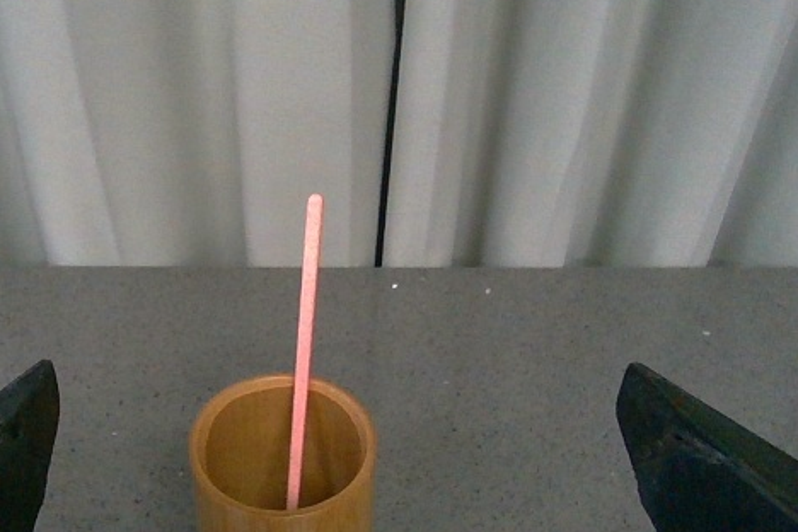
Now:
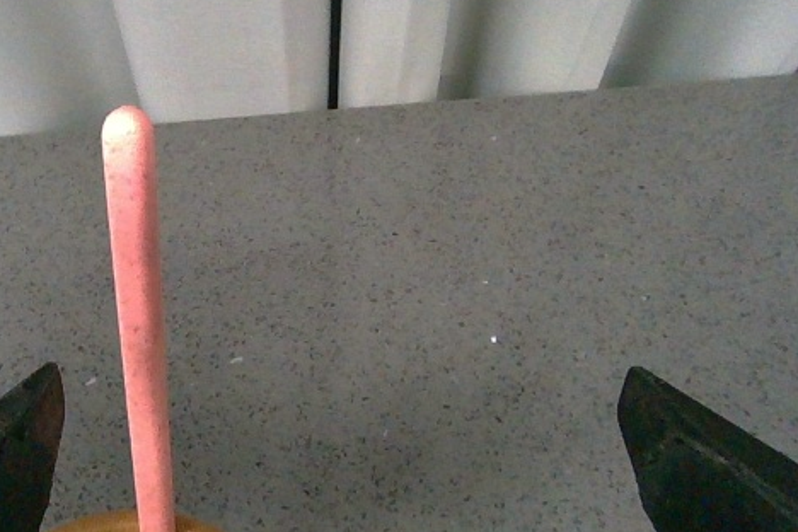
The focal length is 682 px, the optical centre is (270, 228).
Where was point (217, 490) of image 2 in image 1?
hidden
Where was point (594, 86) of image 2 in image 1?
[559, 265]
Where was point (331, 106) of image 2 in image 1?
[377, 266]
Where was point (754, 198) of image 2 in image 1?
[663, 338]
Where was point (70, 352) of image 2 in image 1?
[203, 390]
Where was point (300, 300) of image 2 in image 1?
[353, 373]
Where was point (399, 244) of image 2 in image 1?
[420, 347]
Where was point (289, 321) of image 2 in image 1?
[345, 384]
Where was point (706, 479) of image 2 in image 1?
on the gripper
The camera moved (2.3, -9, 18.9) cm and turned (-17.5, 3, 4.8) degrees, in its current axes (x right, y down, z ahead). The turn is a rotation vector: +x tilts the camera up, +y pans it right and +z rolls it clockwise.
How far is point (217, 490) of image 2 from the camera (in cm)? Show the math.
In image 1: hidden, so can't triangulate
Depth by eye ≈ 27.2 cm
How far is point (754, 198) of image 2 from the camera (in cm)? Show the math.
In image 1: (663, 338)
Lens distortion: small
Without the rotation = (663, 338) rotated by (17.5, -3, -4.8) degrees = (617, 97)
Disparity in x = 617 − 754 = -137 px
Pixels from centre = 617 − 270 = 347 px
Depth = (focal length × move right − pixels from centre × move ahead) ÷ disparity = (682 × 2.3 − 347 × 18.9) ÷ (-137) = (1568.6 − 6558.3) ÷ (-137) = -4989.7 ÷ (-137) = 36.4 cm
